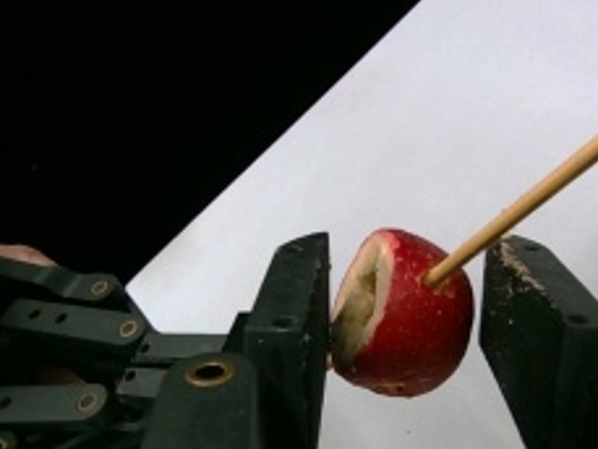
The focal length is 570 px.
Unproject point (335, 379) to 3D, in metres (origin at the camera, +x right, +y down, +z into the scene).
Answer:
(0.016, 0.068, 0.246)

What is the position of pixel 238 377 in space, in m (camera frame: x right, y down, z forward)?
(-0.007, 0.017, 0.065)

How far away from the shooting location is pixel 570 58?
0.274 metres

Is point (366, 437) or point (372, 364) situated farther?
point (366, 437)

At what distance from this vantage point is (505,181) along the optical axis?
250mm

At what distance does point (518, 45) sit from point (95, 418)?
0.933ft

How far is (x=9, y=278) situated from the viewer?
0.187 metres

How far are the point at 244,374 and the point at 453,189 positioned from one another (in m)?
0.225

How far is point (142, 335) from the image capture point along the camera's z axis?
0.555 ft

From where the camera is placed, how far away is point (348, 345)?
8.8 cm

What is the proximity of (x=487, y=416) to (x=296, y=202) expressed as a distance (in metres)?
0.212

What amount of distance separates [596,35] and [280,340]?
276 mm

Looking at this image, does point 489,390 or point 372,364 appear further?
point 489,390

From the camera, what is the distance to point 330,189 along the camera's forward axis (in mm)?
351

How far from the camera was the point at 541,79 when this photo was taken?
0.280 metres

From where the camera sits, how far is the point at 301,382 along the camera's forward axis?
0.070 meters

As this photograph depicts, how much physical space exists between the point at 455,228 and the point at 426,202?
0.101ft

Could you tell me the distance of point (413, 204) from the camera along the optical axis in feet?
0.935

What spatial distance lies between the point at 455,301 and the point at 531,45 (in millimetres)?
268

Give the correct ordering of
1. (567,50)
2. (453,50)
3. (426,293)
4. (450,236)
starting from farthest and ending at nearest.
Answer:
(453,50) → (567,50) → (450,236) → (426,293)

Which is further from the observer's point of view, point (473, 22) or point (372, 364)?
point (473, 22)

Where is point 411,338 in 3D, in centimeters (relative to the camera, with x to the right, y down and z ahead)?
(1.7, 1.7, 8.3)

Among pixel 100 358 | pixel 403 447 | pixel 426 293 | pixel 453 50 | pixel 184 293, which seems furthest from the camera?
pixel 184 293
